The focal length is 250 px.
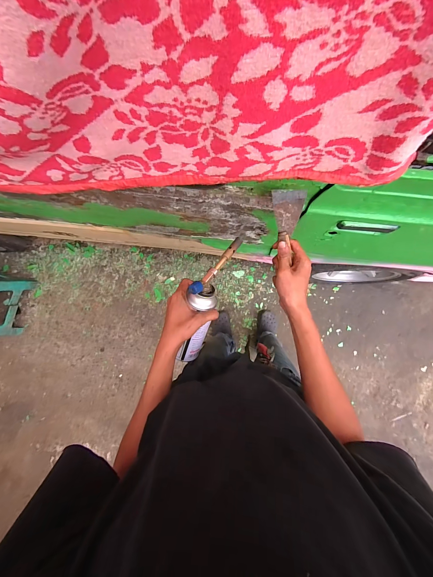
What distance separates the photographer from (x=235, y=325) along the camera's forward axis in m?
1.40

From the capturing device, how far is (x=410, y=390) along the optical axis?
1388 mm

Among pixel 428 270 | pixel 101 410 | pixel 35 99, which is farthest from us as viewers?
pixel 101 410

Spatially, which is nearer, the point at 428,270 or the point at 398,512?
the point at 398,512

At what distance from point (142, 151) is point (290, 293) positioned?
335 millimetres

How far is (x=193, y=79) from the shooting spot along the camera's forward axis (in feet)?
0.90

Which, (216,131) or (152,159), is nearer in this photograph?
(216,131)

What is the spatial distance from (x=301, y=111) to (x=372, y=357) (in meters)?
1.45

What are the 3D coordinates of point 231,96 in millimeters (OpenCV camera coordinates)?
(17, -218, 284)

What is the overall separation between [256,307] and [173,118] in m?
1.15

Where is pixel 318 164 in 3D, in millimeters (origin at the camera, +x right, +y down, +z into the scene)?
(154, -187, 378)

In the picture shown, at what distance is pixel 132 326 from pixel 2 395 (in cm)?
84.4

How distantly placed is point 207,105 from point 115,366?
141.2 centimetres

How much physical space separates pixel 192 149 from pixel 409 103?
26.6 cm

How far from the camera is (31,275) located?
1.44m

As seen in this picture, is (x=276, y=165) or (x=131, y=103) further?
(x=276, y=165)

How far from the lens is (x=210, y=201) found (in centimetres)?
52.0

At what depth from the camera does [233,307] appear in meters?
1.40

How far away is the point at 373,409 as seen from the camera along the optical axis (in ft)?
4.52

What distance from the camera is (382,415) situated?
1.39m

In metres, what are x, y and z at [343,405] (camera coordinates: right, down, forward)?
(0.205, 0.189, 0.405)

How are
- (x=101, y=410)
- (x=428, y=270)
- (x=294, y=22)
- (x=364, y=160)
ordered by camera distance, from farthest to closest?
(x=101, y=410), (x=428, y=270), (x=364, y=160), (x=294, y=22)

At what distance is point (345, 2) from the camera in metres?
0.20
